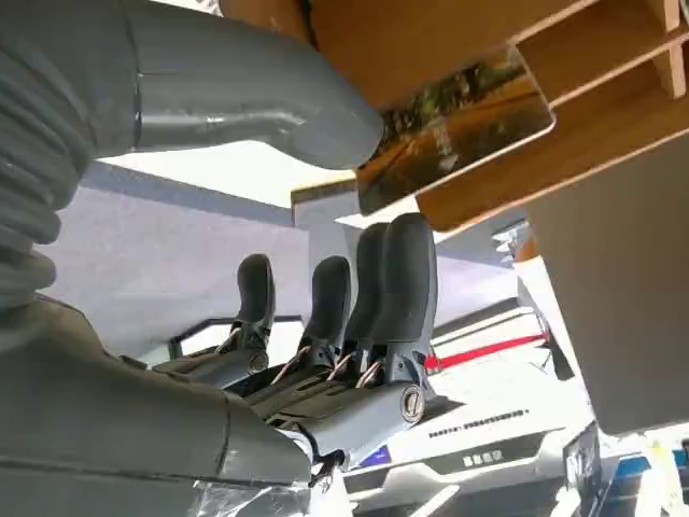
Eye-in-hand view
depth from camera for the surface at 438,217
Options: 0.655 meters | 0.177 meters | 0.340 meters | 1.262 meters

0.177 meters

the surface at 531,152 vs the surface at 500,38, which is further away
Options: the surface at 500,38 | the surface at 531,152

the surface at 531,152

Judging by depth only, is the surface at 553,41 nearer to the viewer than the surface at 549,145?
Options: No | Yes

Yes

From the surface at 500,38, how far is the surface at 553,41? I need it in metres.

0.031 meters

